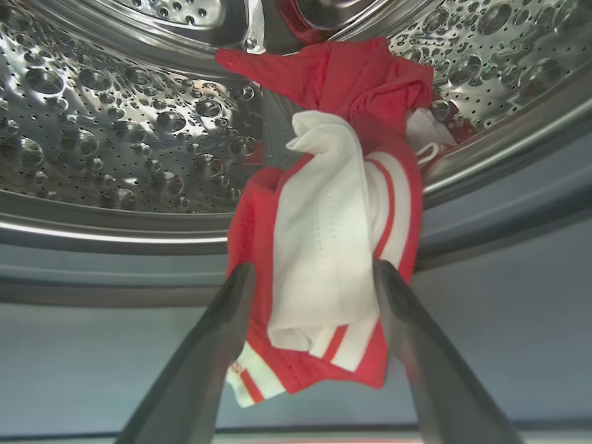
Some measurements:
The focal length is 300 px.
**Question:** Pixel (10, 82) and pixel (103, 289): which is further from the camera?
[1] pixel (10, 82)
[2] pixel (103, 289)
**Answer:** [1]

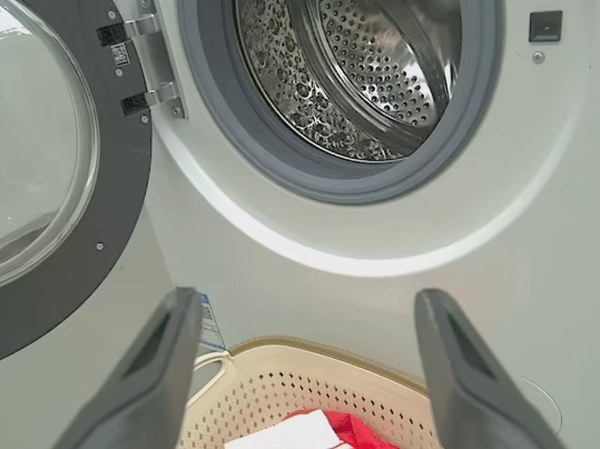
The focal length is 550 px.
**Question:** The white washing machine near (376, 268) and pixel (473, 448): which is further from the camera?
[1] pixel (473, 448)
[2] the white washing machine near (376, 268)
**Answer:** [2]

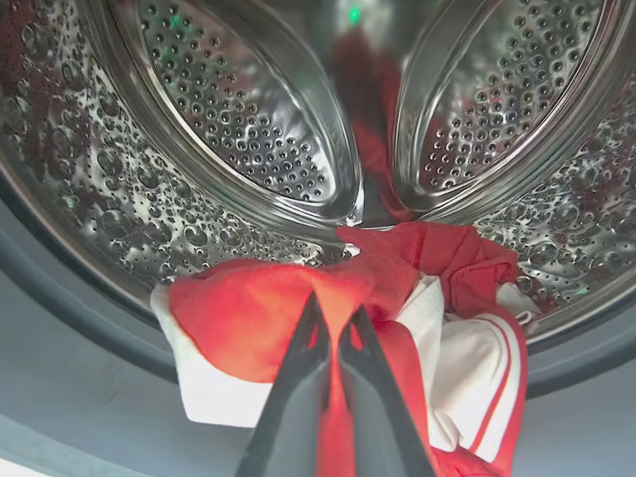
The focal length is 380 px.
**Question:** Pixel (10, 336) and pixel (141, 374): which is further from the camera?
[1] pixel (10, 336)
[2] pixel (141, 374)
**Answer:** [2]

